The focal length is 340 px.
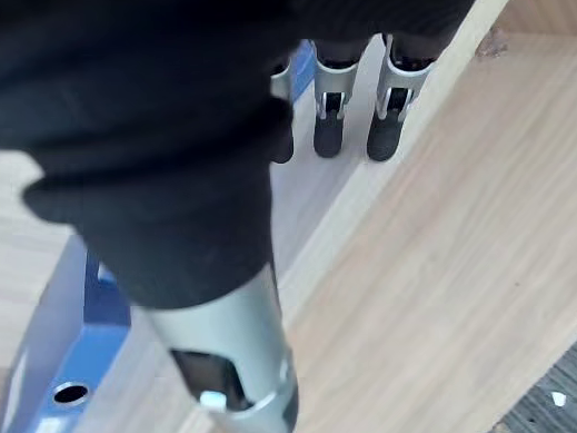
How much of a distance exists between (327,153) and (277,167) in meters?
0.042

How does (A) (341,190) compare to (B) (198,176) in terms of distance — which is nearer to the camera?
(B) (198,176)

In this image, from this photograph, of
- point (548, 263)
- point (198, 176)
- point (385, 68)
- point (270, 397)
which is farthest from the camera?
point (548, 263)

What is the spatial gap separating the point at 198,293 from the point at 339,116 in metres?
0.123

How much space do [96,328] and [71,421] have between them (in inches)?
4.13

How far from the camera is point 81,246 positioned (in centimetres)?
36.6

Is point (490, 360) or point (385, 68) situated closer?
point (385, 68)

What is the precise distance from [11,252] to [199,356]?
0.486 meters

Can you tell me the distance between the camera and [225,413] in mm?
74

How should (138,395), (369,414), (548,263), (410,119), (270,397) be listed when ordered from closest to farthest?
(270,397)
(410,119)
(138,395)
(548,263)
(369,414)

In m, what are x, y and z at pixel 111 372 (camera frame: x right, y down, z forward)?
(-0.149, 0.131, 0.279)

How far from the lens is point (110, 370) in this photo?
0.282 metres

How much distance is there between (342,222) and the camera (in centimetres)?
16.8

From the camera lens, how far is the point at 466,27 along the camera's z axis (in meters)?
0.142

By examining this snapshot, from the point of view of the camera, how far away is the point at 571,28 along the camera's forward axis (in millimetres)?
409

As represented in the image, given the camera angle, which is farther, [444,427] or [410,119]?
[444,427]

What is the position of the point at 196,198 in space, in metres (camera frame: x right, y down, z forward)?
(-0.014, -0.003, 0.051)

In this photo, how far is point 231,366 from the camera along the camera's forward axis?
69 mm

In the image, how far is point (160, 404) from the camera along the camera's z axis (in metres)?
0.210

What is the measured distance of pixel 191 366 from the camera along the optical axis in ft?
0.222

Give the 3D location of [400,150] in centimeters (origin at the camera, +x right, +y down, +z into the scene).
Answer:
(5.4, -3.1, 16.3)

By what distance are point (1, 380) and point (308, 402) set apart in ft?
1.539

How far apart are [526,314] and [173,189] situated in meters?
0.489
